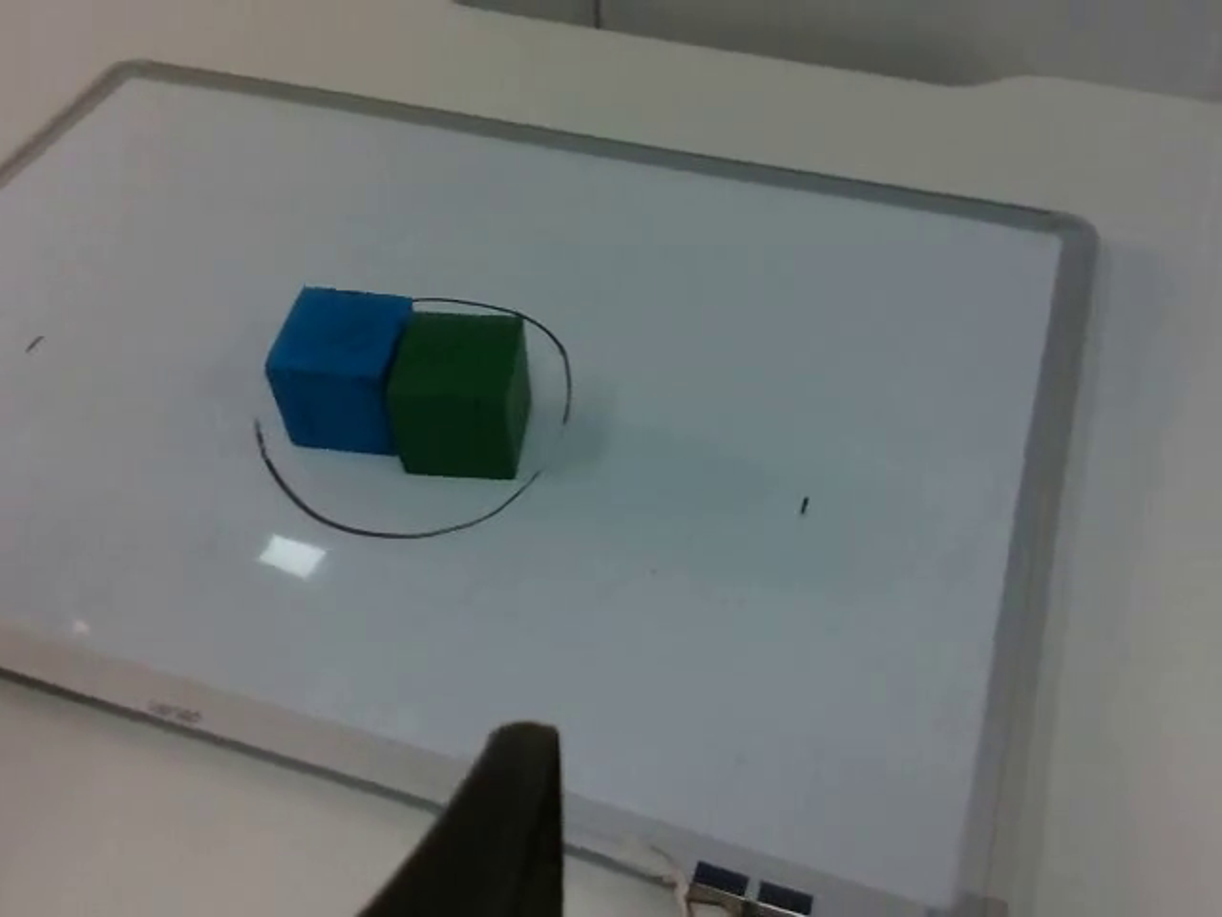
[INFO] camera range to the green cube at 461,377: 0.462 metres
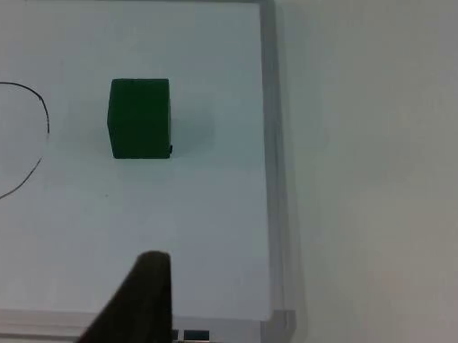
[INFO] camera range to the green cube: 0.439 metres
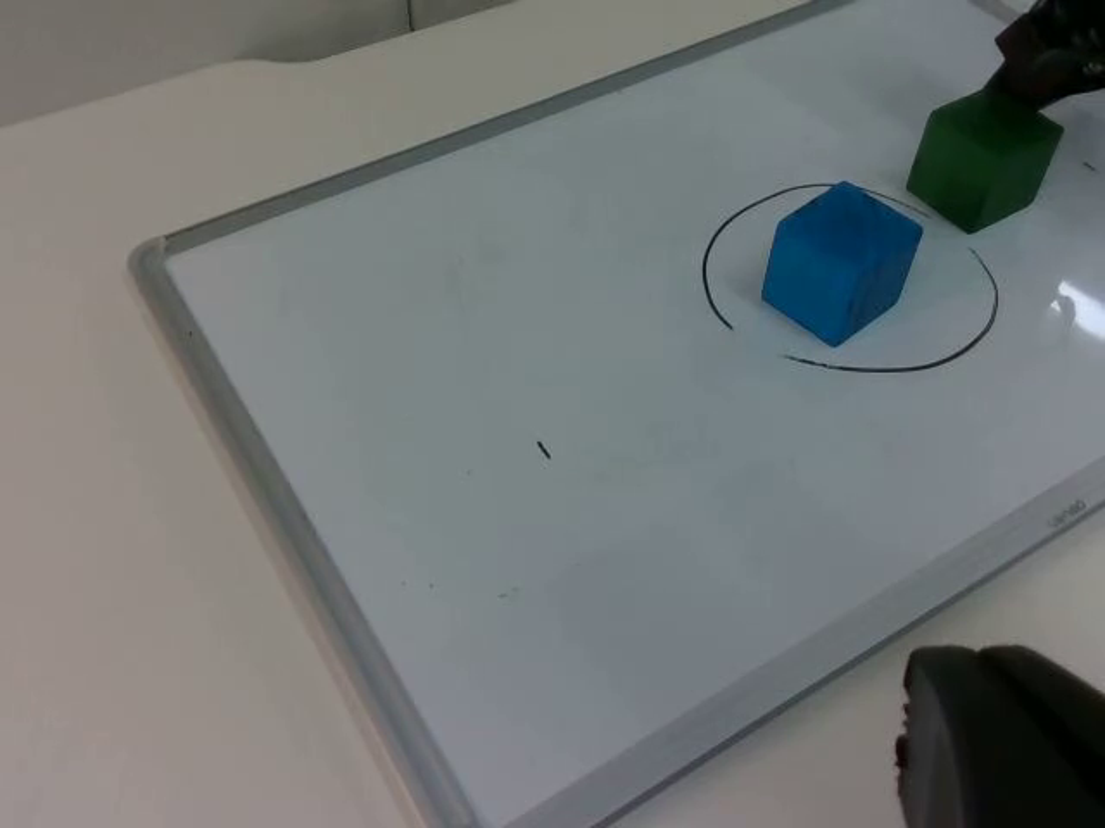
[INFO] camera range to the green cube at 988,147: 0.545 metres
